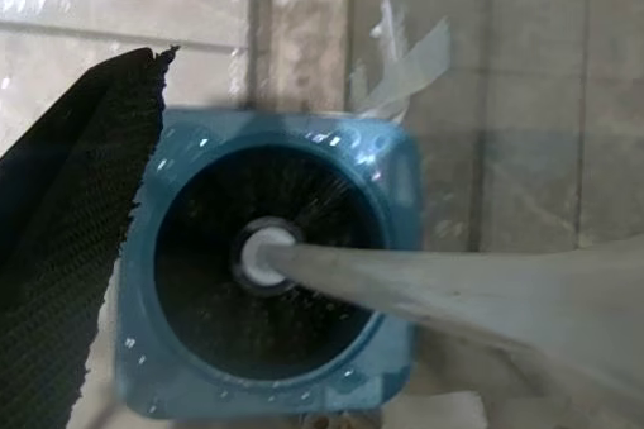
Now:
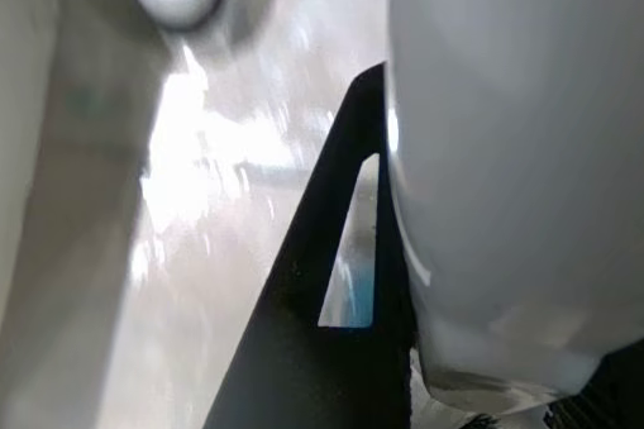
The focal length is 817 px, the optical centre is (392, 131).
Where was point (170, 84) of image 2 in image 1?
out of view
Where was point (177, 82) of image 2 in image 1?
out of view
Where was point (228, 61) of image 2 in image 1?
out of view
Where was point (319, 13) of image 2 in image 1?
out of view
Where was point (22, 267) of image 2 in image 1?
out of view
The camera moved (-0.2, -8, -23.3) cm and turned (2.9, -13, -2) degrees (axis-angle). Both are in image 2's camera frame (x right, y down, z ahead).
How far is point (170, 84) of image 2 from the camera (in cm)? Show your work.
Same point in image 1: out of view, so can't triangulate
Estimated depth ≈ 69.5 cm
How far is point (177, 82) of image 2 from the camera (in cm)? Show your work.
Same point in image 1: out of view, so can't triangulate
Estimated depth ≈ 69.6 cm
